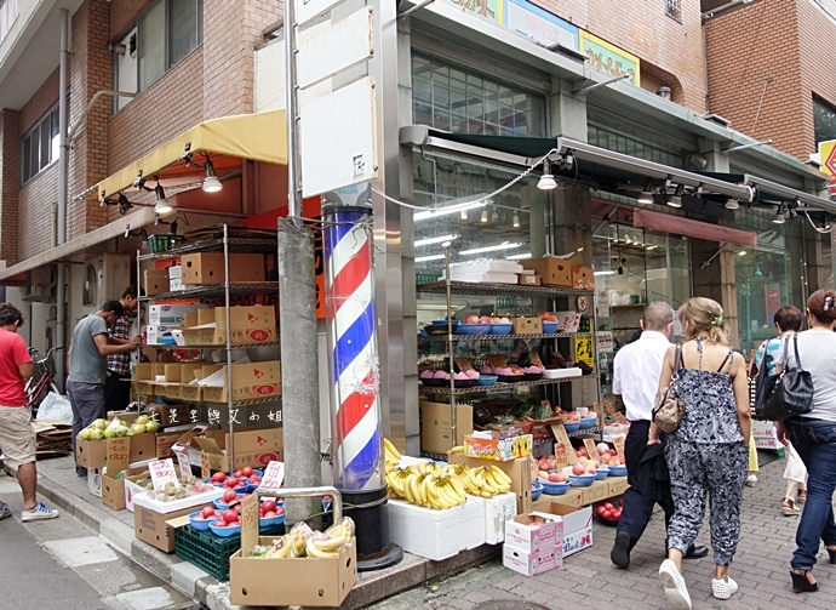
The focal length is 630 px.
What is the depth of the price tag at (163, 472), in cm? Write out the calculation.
Opposite edges: (155, 459), (164, 490)
Actual span ≈ 27.9 cm
Span in pixels = √((164 - 155)² + (490 - 459)²) = 32 px
Depth = focal length · actual span / span in pixels = 630 · 27.9 / 32 = 549.3 cm
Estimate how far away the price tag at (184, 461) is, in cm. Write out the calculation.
Opposite edges: (178, 446), (187, 480)
Actual span ≈ 35.4 cm
Span in pixels = √((187 - 178)² + (480 - 446)²) = 35 px
Depth = focal length · actual span / span in pixels = 630 · 35.4 / 35 = 637.2 cm
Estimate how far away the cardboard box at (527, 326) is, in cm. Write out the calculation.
Opposite edges: (512, 325), (542, 325)
Actual span ≈ 35.5 cm
Span in pixels = 542 - 512 = 30 px
Depth = focal length · actual span / span in pixels = 630 · 35.5 / 30 = 745.5 cm
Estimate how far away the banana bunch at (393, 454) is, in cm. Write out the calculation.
Opposite edges: (386, 438), (388, 470)
Actual span ≈ 28.9 cm
Span in pixels = √((388 - 386)² + (470 - 438)²) = 32 px
Depth = focal length · actual span / span in pixels = 630 · 28.9 / 32 = 569.0 cm
